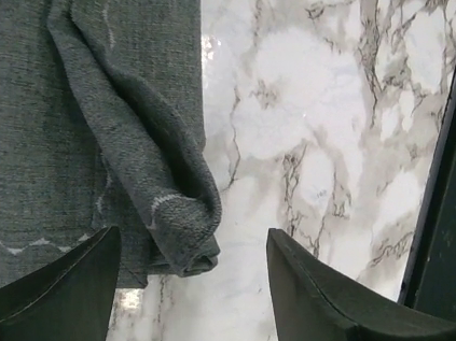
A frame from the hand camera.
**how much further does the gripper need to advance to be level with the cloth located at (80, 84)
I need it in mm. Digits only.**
62

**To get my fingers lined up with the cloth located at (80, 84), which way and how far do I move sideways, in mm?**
left 47

